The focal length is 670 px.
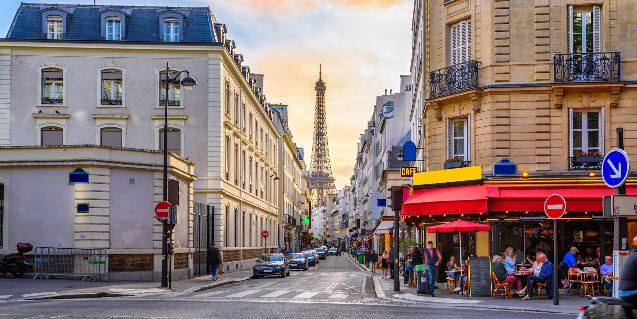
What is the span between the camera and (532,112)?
72.2 feet

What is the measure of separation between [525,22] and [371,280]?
1452 centimetres

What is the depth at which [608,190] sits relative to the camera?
20.7m

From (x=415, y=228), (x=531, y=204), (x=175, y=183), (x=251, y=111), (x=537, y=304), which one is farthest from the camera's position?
(x=251, y=111)

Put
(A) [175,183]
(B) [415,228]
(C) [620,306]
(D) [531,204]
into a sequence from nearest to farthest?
1. (C) [620,306]
2. (D) [531,204]
3. (A) [175,183]
4. (B) [415,228]

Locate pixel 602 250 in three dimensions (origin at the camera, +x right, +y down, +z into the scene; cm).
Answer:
(888, 285, 2109)

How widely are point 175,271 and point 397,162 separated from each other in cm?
2977

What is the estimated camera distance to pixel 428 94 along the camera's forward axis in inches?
984

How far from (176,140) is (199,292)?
16241 mm

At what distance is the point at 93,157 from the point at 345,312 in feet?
45.5

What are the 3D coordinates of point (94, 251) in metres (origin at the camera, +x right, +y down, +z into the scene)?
(-7.96, 3.26, 23.94)

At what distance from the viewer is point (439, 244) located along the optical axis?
78.9 feet

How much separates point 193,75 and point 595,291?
24354 millimetres

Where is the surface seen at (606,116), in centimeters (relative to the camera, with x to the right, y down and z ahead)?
(922, -136, 2156)

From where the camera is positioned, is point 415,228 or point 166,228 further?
point 415,228

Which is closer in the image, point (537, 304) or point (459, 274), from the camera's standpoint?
point (537, 304)

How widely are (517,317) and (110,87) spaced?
28947 millimetres

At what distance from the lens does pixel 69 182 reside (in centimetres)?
2453

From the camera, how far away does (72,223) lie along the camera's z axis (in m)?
24.5

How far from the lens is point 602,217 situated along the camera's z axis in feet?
67.1

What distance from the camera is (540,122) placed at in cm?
2189

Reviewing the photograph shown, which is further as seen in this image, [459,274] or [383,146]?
[383,146]

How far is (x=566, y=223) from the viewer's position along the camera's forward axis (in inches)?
844
